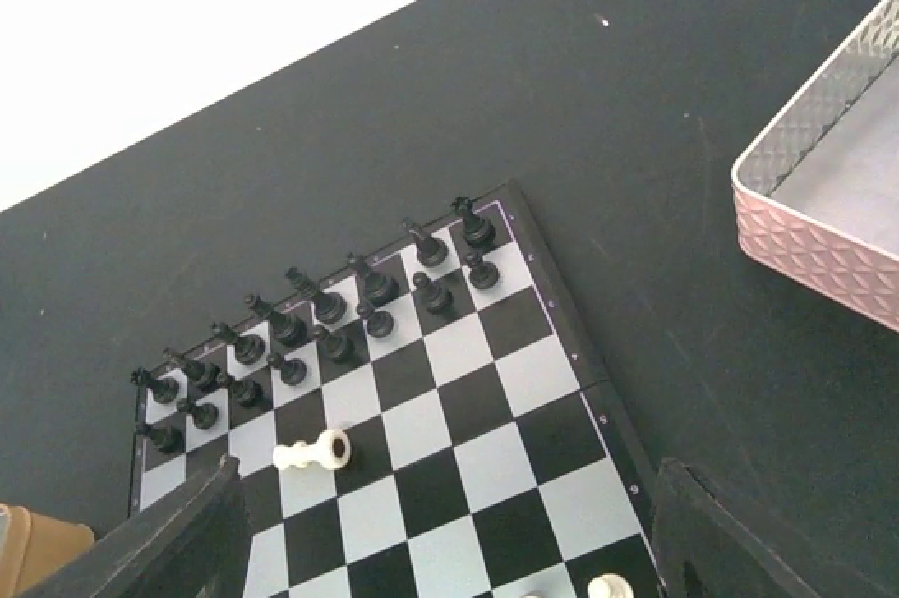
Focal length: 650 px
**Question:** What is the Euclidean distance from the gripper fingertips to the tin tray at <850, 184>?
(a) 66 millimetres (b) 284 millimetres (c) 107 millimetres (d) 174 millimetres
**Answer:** b

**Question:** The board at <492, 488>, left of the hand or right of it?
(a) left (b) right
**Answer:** b

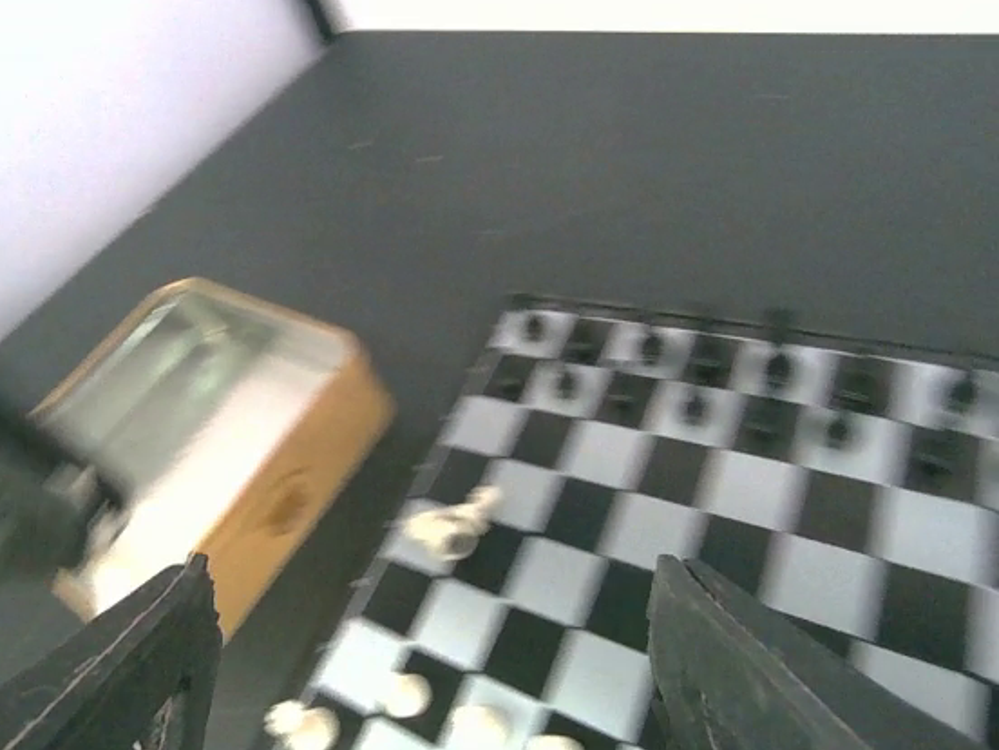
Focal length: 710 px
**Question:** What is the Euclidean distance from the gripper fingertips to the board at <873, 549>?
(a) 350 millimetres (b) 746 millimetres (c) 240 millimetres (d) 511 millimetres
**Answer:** c

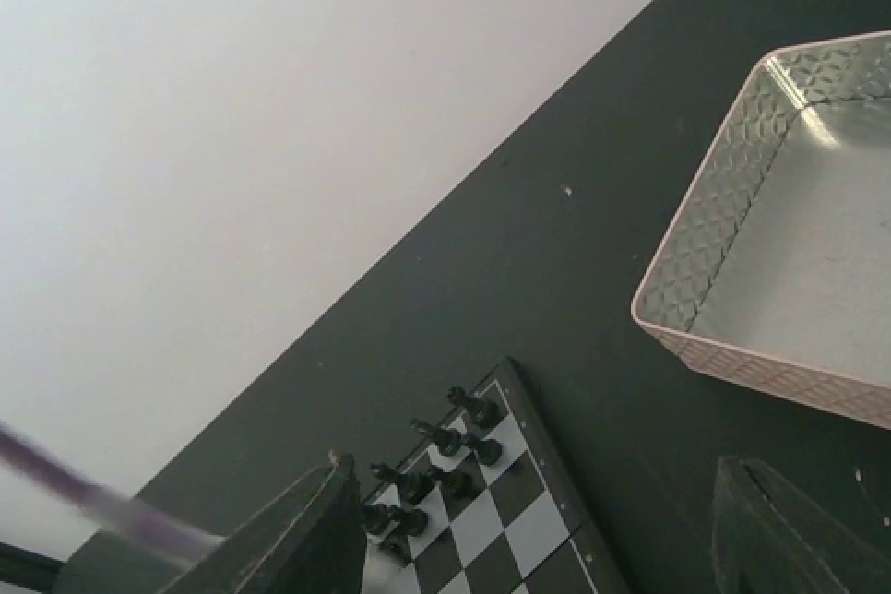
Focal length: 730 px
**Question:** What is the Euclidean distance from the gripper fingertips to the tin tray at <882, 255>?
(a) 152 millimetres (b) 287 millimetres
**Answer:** b

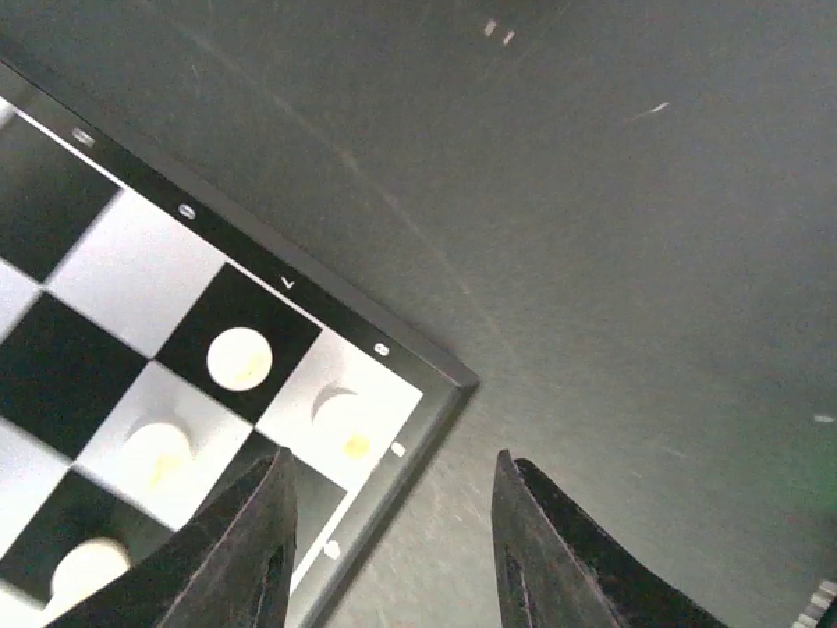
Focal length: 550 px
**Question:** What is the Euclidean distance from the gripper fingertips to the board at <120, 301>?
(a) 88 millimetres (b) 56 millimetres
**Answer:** a

